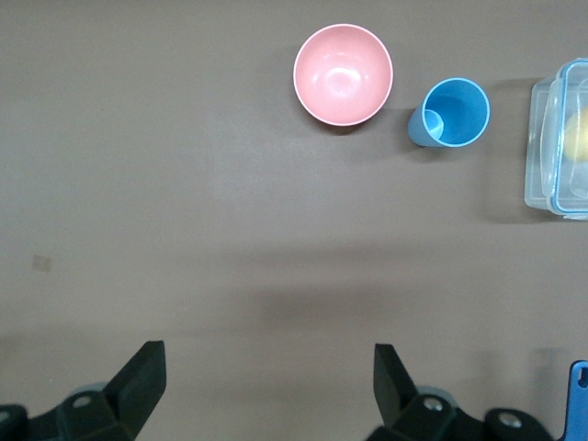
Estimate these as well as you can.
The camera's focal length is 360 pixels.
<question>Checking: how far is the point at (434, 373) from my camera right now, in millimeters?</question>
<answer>Maybe 573 millimeters.</answer>
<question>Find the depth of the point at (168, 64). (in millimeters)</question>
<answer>Maybe 535 millimeters.</answer>
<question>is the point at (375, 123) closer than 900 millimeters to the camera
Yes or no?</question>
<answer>Yes</answer>
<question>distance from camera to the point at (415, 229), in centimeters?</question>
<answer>I'd say 55.4 centimeters.</answer>
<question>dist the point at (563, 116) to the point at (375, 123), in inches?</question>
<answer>My estimate is 9.7 inches.</answer>
